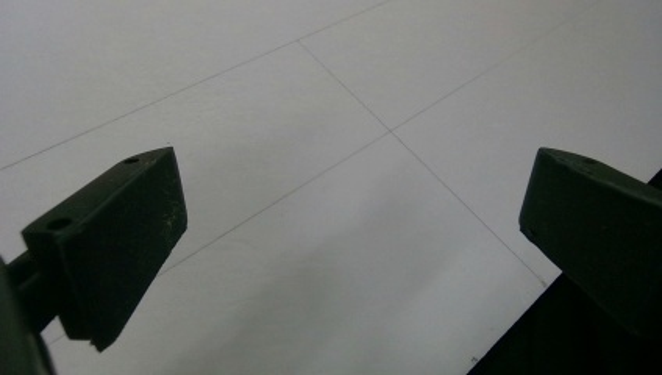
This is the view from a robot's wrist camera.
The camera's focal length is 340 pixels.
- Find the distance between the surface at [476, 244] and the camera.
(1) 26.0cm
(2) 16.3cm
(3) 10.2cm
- 2
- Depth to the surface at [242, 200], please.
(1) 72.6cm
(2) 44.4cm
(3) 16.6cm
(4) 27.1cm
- 3
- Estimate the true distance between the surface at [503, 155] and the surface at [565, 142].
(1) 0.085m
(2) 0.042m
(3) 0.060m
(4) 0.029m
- 2
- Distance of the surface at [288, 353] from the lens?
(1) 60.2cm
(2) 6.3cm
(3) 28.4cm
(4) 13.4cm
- 4
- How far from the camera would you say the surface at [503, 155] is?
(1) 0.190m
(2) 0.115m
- 1
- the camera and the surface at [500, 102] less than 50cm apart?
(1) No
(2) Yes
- 2
